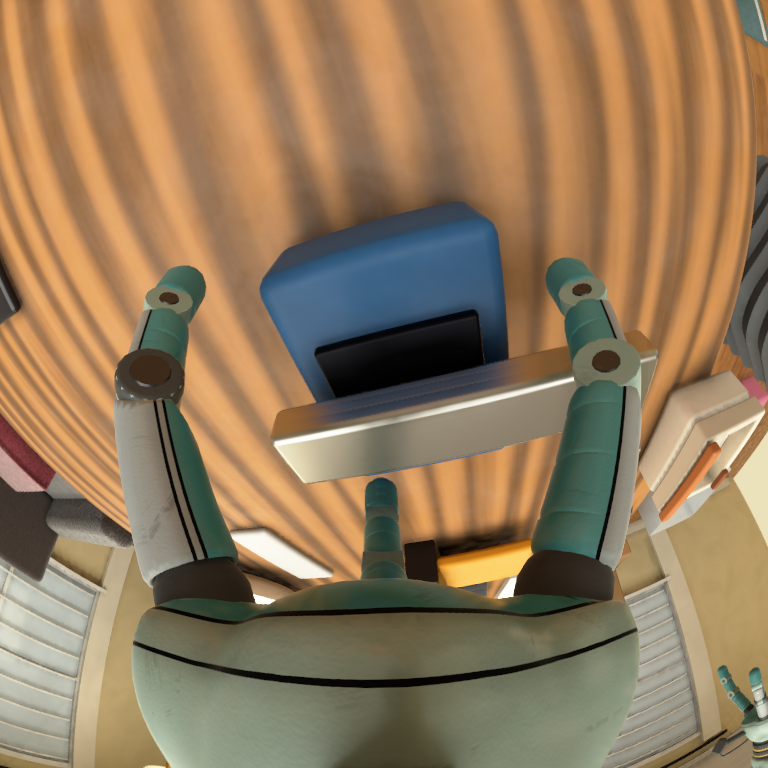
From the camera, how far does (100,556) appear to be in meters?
1.801

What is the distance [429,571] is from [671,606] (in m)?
3.361

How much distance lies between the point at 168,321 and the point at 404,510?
309 mm

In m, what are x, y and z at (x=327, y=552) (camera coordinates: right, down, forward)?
(-0.077, 0.230, 0.416)

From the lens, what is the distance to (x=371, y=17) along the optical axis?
8.4cm

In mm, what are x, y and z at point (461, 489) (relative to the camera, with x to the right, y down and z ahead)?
(76, 103, 313)

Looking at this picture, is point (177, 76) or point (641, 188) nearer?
point (177, 76)

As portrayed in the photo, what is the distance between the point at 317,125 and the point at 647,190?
0.185 m

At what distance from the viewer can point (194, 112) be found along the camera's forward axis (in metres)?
0.107

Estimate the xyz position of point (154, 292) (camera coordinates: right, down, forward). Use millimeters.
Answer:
(-71, -28, 85)

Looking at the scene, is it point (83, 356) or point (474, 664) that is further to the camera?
point (83, 356)

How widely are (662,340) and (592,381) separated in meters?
0.222

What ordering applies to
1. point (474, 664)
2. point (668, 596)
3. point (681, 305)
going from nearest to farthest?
1. point (474, 664)
2. point (681, 305)
3. point (668, 596)

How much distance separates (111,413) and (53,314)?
0.107m

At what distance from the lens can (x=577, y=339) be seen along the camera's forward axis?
0.079 metres

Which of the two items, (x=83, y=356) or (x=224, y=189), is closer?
(x=224, y=189)

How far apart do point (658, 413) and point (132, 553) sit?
11.097ft

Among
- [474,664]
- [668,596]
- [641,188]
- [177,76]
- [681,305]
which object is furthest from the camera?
[668,596]

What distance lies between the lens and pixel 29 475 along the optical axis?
70.9 cm

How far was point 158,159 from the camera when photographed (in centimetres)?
11.9

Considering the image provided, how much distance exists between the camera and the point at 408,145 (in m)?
0.128

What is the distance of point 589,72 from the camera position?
93 mm

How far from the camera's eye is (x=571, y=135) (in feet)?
0.388
